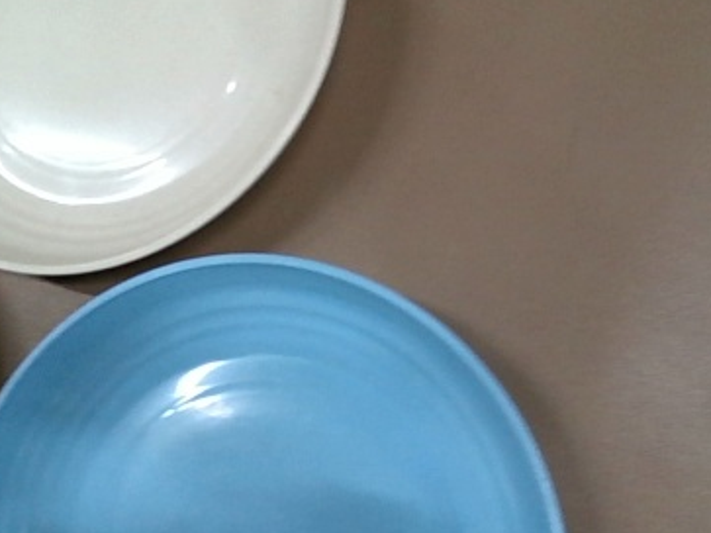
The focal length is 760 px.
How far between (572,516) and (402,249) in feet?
0.332

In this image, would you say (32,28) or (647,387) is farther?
(32,28)

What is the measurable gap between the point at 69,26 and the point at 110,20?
0.056 feet

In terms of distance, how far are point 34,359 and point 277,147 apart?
0.344ft

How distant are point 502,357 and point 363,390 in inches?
1.82

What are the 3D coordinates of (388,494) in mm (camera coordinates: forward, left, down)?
(238, -11, 73)

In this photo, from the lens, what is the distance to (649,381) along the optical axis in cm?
23.4

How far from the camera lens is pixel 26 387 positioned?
0.807 feet

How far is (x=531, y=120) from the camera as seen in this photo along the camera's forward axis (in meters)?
0.256

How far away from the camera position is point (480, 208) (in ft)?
0.832

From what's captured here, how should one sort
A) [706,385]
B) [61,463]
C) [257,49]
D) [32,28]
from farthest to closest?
[32,28], [257,49], [61,463], [706,385]

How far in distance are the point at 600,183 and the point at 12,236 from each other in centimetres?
20.3

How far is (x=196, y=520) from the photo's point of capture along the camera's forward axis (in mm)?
248

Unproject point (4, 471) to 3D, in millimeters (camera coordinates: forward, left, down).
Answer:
(247, 117, 68)

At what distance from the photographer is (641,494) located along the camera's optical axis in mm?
228

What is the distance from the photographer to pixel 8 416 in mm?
246

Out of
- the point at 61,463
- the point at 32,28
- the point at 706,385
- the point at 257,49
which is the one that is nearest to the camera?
the point at 706,385

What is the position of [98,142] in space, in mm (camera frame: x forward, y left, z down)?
(282, 94, -45)

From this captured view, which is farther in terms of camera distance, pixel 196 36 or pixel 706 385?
pixel 196 36

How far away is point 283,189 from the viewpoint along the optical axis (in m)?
0.268

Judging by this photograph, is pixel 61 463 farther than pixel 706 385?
Yes

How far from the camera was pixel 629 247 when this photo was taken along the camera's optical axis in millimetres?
242

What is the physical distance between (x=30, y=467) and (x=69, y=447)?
1.4 cm
